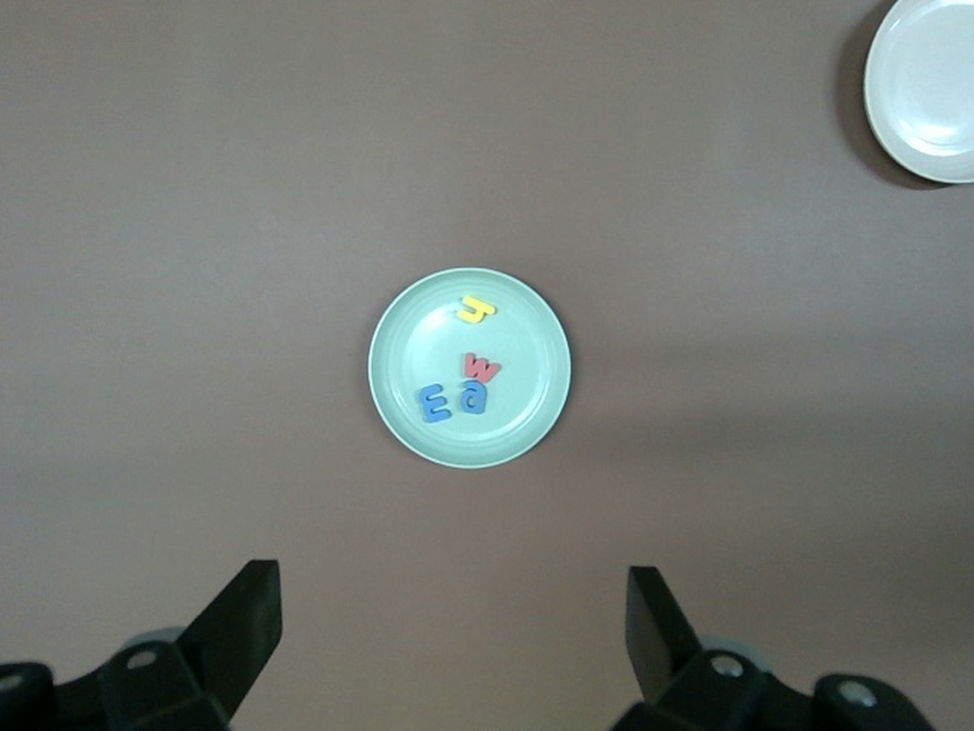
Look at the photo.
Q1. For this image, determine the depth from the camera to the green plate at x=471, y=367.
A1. 601 millimeters.

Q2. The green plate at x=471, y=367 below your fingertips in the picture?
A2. No.

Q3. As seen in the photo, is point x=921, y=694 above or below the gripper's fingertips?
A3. Below.

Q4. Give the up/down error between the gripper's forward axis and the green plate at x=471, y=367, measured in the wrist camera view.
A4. Up 28 millimeters.

